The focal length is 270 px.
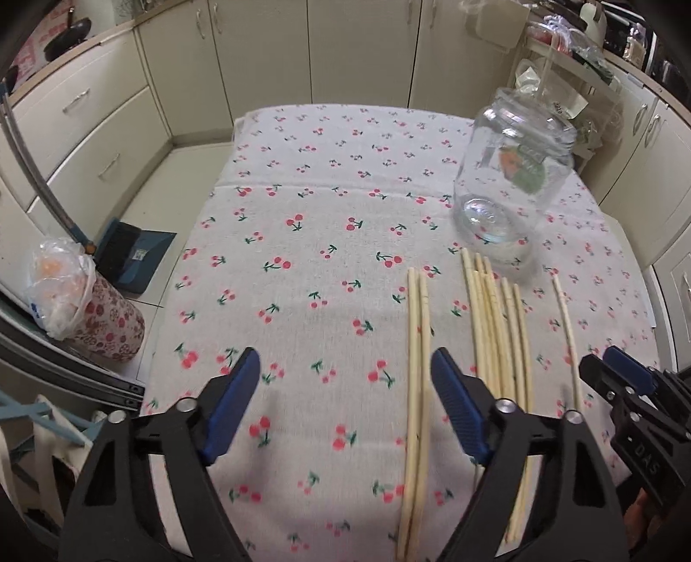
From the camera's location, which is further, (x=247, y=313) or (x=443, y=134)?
(x=443, y=134)

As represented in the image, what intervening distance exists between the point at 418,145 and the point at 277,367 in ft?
0.907

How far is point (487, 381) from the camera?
143mm

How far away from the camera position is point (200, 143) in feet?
3.434

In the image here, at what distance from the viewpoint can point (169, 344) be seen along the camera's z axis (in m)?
0.149

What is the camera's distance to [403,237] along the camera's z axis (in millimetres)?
203

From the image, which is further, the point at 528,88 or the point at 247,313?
the point at 528,88

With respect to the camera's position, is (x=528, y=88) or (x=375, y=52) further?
(x=375, y=52)

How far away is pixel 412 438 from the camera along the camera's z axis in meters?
0.128

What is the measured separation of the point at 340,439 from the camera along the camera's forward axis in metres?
0.128

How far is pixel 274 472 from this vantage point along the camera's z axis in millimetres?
115

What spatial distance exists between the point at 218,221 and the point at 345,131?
18.6cm

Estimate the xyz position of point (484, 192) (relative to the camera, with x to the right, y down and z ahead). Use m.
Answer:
(0.112, -0.070, 0.182)

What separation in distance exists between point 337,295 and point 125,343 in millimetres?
673

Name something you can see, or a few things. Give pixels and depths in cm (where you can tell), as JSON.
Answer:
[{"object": "clear empty glass jar", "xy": [514, 173]}, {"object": "cherry-print tablecloth", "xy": [324, 208], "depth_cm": 21.6}, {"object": "plastic bag", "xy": [59, 282]}, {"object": "single chopstick", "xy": [568, 324], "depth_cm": 15.9}, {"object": "dustpan", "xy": [134, 255], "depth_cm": 63.2}]

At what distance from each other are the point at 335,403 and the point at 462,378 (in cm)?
7.7

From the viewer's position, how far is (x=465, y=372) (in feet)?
0.488

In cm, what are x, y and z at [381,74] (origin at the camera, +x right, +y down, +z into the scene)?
(13.6, -74.2, 73.8)
